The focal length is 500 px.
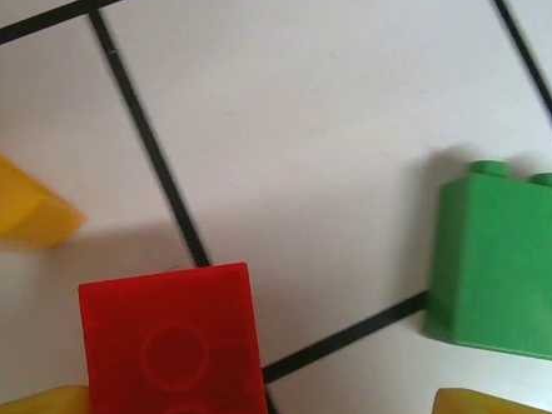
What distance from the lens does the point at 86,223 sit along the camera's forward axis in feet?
0.374

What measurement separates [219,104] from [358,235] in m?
0.047

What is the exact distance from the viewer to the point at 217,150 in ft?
0.396

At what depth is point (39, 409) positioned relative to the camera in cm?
7.8

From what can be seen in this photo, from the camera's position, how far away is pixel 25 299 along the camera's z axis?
110 millimetres

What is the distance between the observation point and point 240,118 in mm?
123

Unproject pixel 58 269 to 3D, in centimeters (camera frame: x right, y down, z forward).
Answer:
(-5.0, 1.4, 11.2)

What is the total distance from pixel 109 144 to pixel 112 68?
0.063 feet

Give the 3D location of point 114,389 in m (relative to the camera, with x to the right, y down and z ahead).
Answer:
(-0.029, 0.033, 0.086)

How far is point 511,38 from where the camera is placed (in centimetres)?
13.5

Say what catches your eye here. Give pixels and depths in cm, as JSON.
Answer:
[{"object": "green lego", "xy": [512, 264], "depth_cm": 11.0}, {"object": "red lego", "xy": [182, 392], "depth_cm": 8.7}]

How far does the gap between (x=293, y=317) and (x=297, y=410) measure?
22mm

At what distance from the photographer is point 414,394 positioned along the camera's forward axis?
0.386 ft

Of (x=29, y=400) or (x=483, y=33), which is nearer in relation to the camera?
(x=29, y=400)

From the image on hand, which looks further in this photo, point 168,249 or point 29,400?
point 168,249

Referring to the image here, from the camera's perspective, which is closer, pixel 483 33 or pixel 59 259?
pixel 59 259

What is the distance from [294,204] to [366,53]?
0.044 metres

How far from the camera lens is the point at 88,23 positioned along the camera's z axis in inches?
4.78
